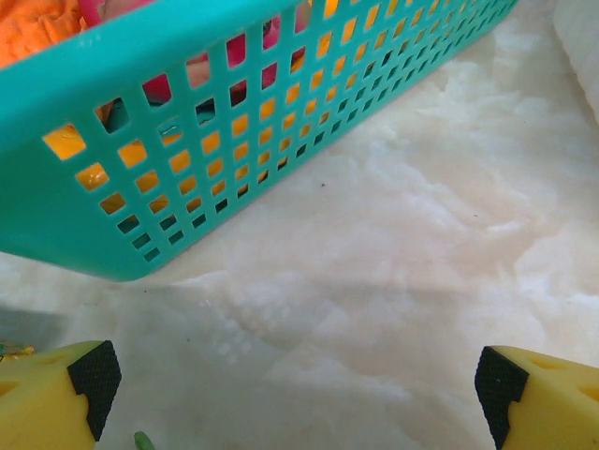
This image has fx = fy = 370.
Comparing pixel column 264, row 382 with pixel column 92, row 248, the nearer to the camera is pixel column 92, row 248.
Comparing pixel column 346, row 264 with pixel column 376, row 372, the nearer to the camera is pixel column 376, row 372.
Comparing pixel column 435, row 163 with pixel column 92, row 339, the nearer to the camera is pixel column 92, row 339.
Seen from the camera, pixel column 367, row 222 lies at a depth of 6 in.
